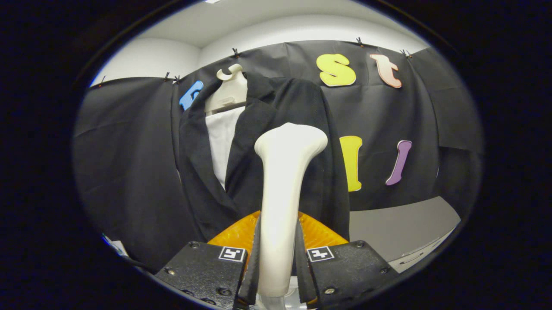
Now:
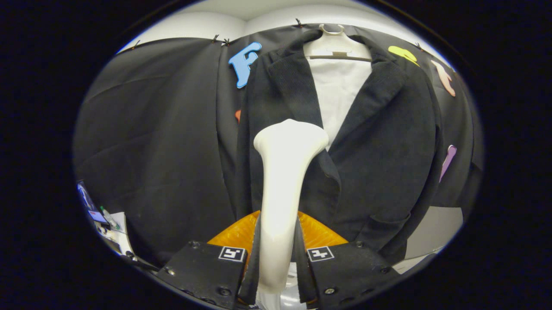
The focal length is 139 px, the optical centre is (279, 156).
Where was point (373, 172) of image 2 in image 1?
[257, 200]
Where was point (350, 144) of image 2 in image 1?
[234, 182]
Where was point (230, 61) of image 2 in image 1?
[180, 101]
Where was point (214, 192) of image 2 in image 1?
[186, 222]
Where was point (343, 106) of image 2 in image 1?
[226, 154]
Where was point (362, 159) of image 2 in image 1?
[246, 191]
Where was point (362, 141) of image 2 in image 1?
[241, 178]
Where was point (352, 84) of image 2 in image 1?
[231, 135]
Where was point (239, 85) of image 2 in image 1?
hidden
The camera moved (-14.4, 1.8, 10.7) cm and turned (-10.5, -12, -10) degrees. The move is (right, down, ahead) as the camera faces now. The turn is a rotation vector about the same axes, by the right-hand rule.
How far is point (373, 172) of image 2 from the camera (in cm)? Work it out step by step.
In image 1: (257, 200)
Lens distortion: too large to triangulate
Depth by eye: about 17.7 cm
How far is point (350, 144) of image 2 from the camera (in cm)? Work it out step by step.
In image 1: (234, 182)
Lens distortion: too large to triangulate
Depth by eye: about 18.7 cm
